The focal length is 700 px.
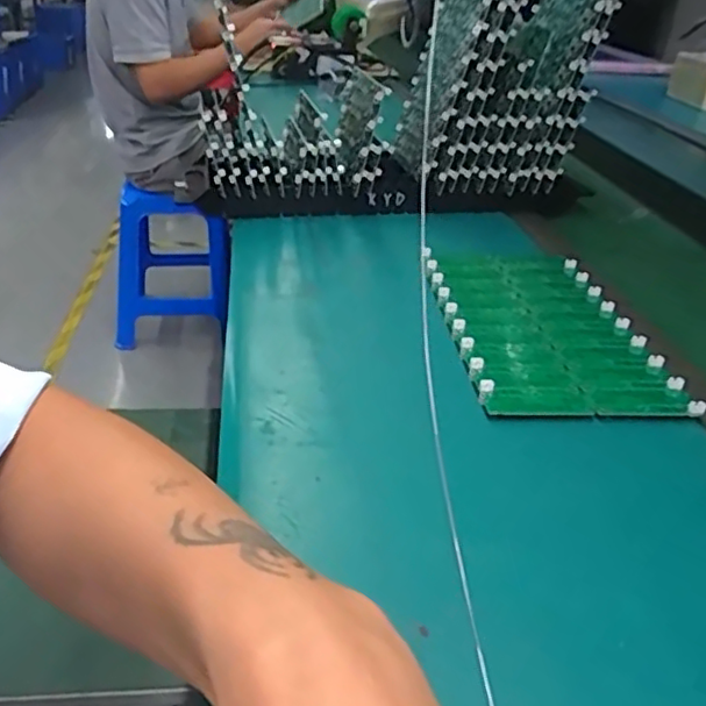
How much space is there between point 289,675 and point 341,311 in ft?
1.363

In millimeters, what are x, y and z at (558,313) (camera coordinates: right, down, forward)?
(163, -32, 572)

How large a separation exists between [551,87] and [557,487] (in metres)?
0.488

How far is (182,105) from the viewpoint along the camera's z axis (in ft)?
5.559

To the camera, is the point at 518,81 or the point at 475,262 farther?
the point at 518,81

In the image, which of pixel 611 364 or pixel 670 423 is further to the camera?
pixel 611 364

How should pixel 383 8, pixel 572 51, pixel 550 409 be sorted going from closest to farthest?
pixel 550 409 < pixel 572 51 < pixel 383 8

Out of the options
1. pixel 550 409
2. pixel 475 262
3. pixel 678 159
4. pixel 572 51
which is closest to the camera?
pixel 550 409

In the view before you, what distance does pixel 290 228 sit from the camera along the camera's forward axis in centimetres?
71.5

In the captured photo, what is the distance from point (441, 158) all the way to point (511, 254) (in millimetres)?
143

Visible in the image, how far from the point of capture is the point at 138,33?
148.8 centimetres

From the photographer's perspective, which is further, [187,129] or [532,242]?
[187,129]

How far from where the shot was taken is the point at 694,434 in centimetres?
45.1

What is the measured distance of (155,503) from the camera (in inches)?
9.40

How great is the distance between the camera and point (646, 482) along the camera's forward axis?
40.7 centimetres

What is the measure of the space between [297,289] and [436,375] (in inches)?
6.44

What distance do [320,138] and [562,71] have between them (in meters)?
0.263

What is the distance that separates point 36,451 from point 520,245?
530 millimetres

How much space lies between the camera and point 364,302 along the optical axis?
22.40 inches

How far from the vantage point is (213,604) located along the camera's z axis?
0.621 ft

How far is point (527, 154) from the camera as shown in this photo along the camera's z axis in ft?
2.467

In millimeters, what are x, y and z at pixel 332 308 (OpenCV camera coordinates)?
(-18, -37, 571)

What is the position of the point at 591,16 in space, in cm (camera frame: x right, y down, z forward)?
(23.3, -33.1, 69.9)
